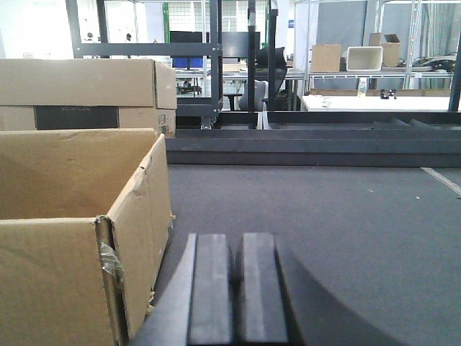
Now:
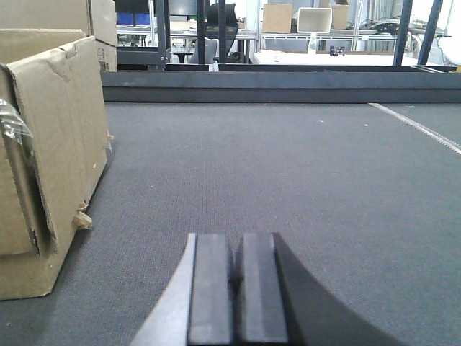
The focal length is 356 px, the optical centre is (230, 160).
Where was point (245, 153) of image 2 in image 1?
[294, 232]
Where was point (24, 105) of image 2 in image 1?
[118, 244]
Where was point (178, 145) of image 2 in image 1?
[232, 219]
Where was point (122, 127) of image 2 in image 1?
[180, 196]
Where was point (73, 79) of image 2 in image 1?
[148, 188]
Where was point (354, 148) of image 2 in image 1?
[405, 229]
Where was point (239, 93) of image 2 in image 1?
[288, 156]
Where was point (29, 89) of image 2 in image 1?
[122, 227]
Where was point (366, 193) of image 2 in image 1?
[417, 289]
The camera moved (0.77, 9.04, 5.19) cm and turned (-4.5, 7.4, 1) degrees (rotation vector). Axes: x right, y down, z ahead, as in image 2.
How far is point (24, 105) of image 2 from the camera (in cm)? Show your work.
In image 1: (118, 244)
Lens distortion: small
Without the rotation = (118, 244) rotated by (4.5, -7.4, -1) degrees = (69, 221)
Shift in y = 221 - 105 = 116 px
Pixels from centre = 221 - 160 = 61 px
Depth = (focal length * move down - pixels from centre * move ahead) / shift = (356 * 9.04 - 61 * 5.19) / 116 = (3218.24 - 316.59) / 116 = 2901.65 / 116 = 25.0 cm
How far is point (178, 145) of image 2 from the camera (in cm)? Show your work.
In image 1: (232, 219)
Lens distortion: small
Without the rotation = (232, 219) rotated by (4.5, -7.4, -1) degrees = (187, 191)
Shift in y = 191 - 145 = 46 px
Pixels from centre = 191 - 160 = 31 px
Depth = (focal length * move down - pixels from centre * move ahead) / shift = (356 * 9.04 - 31 * 5.19) / 46 = (3218.24 - 160.89) / 46 = 3057.35 / 46 = 66.5 cm
